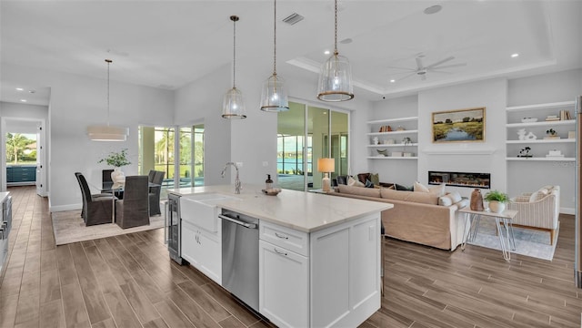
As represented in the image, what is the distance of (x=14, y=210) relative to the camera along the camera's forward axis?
22.1ft

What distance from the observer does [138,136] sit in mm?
7434

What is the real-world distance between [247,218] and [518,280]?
2.94 meters

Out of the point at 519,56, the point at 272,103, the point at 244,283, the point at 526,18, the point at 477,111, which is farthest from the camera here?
the point at 477,111

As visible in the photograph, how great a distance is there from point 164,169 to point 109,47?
13.5ft

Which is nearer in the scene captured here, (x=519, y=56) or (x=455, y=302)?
(x=455, y=302)

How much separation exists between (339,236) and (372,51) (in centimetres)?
440

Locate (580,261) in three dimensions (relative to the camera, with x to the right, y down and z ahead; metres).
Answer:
(1.15, 0.39, 1.11)

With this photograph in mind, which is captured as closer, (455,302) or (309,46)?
(455,302)

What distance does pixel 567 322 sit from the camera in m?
2.20

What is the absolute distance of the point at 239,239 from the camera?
236 centimetres

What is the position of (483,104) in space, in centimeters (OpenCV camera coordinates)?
(475, -147, 691)

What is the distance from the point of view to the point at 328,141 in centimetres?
798

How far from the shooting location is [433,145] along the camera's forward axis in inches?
306

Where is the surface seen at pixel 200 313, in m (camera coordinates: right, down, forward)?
(-0.76, 1.26, 2.36)

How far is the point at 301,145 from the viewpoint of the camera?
284 inches

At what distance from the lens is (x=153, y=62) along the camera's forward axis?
18.4 feet

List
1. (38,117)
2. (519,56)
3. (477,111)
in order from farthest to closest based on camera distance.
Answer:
1. (38,117)
2. (477,111)
3. (519,56)

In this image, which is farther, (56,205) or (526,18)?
(56,205)

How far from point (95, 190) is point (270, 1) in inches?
244

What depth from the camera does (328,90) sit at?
8.14 feet

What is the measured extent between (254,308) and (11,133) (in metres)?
14.7

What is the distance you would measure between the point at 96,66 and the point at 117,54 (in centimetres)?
105
